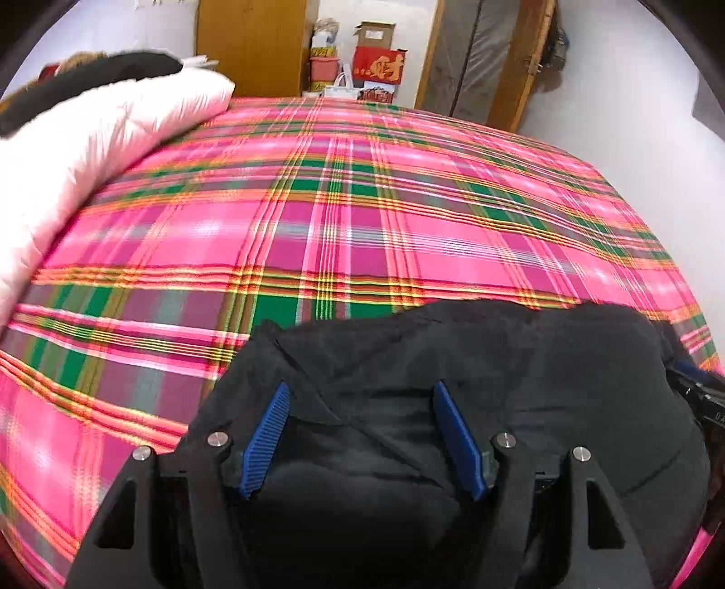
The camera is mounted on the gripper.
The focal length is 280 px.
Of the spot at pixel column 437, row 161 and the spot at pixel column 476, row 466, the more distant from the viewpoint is the spot at pixel column 437, row 161.
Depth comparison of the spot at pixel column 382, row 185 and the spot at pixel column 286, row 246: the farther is the spot at pixel column 382, row 185.
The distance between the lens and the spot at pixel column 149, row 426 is 5.5 inches.
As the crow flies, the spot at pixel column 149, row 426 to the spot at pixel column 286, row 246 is 7.7 inches.
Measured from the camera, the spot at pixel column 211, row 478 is 2.1 inches away.
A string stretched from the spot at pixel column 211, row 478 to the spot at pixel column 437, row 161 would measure 21.3 inches.
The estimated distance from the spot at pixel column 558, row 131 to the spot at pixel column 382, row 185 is 84.1 inches.
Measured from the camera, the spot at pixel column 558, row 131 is 52.9 inches away.
